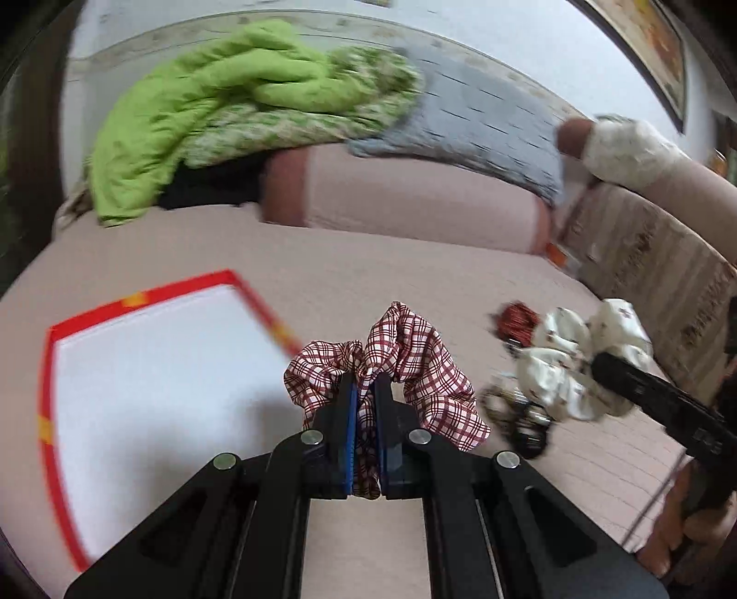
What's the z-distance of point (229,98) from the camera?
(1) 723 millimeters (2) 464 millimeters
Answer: 2
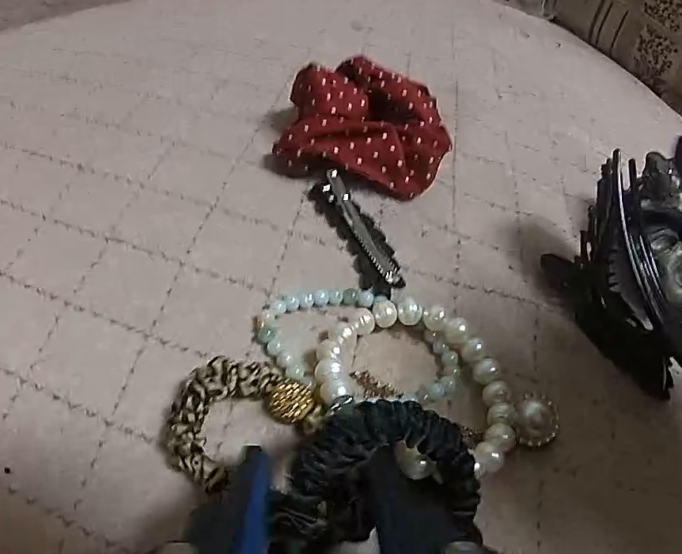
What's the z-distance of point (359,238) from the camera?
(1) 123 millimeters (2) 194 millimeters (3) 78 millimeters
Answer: 2
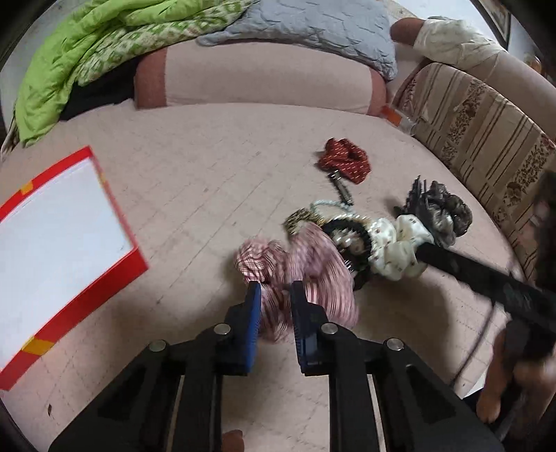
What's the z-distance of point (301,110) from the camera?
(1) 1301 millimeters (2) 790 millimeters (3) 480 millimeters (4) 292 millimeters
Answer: 3
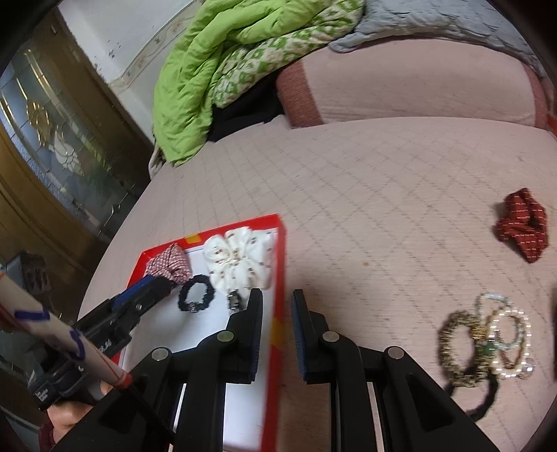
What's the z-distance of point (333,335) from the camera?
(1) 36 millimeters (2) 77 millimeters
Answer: 2
